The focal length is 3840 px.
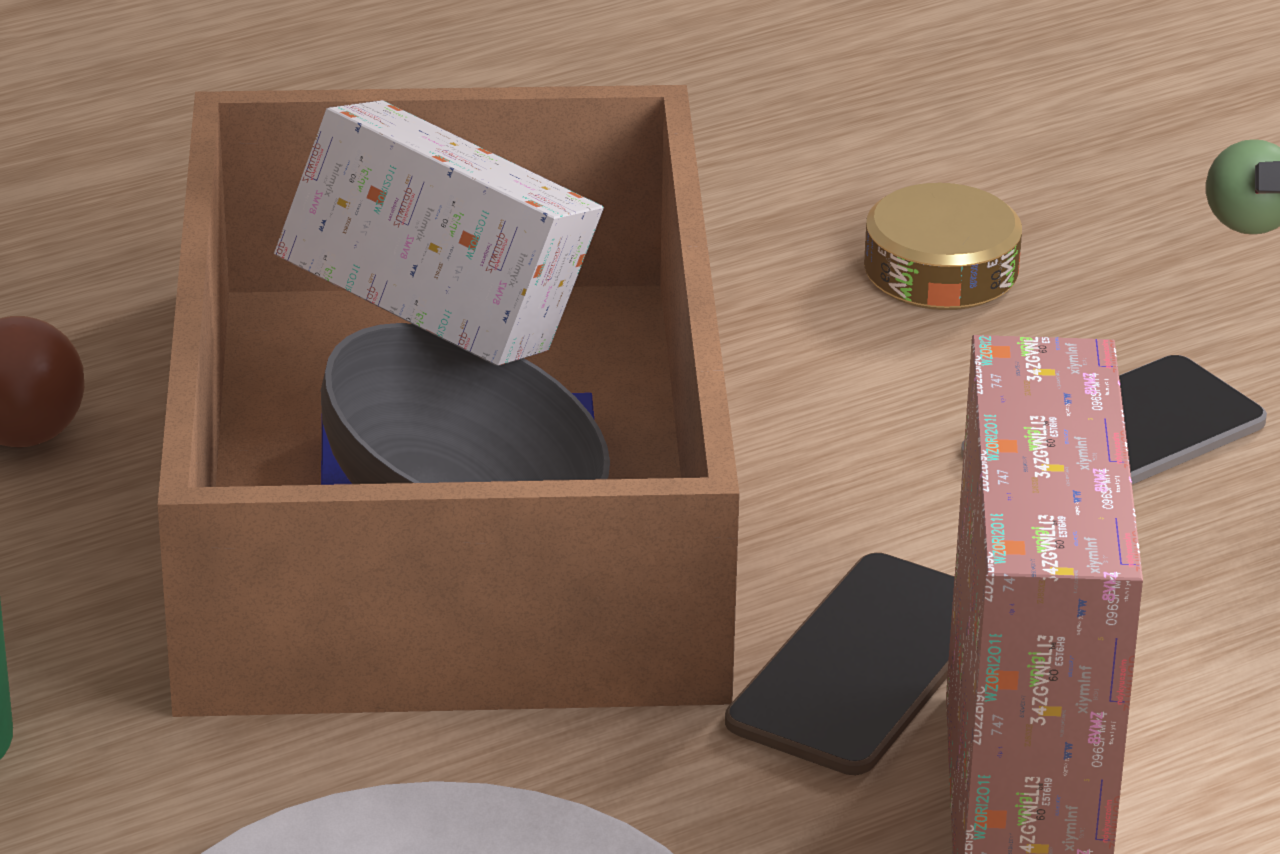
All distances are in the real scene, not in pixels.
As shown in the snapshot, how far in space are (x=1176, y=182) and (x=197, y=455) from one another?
67.3 centimetres

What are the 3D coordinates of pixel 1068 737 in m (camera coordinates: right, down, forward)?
(0.176, 0.128, 1.581)

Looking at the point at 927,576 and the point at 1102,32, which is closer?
the point at 927,576

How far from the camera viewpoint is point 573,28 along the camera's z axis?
7.695 ft

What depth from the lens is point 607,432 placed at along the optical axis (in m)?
1.97

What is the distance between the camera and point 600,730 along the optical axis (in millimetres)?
1774

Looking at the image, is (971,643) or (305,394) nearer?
(971,643)

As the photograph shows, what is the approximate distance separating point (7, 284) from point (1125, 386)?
0.61m

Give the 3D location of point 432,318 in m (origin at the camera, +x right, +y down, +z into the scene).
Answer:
(-0.101, -0.053, 1.875)

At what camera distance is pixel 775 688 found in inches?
70.42

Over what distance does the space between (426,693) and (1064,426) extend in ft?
1.12

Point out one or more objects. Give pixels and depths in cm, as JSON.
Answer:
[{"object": "box", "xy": [438, 231], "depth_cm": 186.7}]

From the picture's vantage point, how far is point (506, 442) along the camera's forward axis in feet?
6.23

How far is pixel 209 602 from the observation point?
1743mm

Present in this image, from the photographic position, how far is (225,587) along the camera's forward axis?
5.705ft

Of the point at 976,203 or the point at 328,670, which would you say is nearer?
the point at 328,670

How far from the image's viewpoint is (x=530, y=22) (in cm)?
235.1

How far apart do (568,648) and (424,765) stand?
0.280 ft
